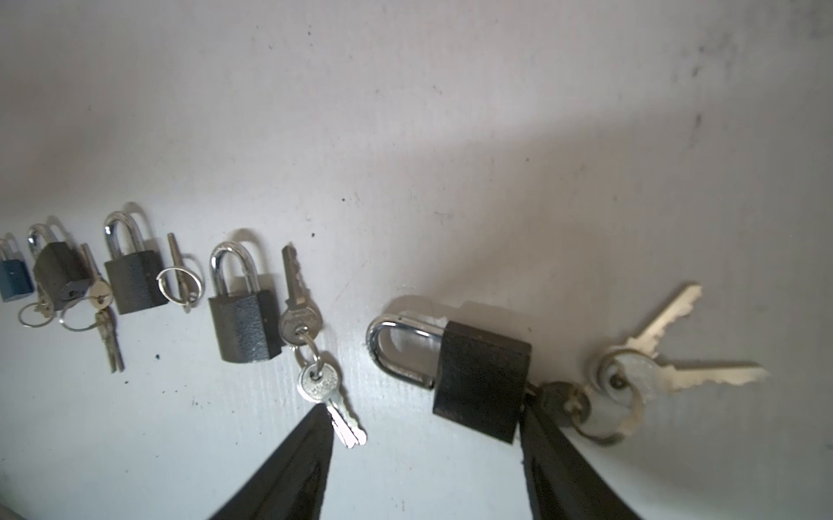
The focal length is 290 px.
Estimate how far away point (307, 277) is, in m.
0.126
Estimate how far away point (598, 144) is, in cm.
8.3
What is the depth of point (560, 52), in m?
0.083
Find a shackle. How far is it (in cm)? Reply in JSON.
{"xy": [230, 246], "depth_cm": 13.0}
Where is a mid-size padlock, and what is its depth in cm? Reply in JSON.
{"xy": [134, 268], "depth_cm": 15.0}
